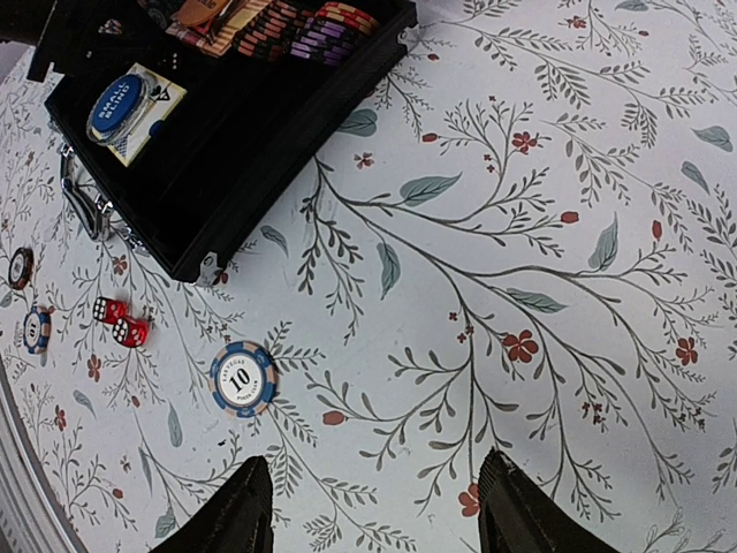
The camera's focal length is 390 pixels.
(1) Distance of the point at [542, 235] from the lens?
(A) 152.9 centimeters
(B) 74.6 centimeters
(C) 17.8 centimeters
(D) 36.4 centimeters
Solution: (C)
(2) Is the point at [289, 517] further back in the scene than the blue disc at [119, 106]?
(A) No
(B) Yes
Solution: (A)
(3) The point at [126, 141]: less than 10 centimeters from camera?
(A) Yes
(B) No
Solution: (B)
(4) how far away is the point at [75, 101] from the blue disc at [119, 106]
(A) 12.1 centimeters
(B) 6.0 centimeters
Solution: (A)
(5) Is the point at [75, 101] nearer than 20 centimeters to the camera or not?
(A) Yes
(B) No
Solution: (B)
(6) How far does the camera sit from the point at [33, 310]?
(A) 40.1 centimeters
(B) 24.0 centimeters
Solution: (B)
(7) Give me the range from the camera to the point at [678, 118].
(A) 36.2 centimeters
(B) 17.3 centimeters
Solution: (B)
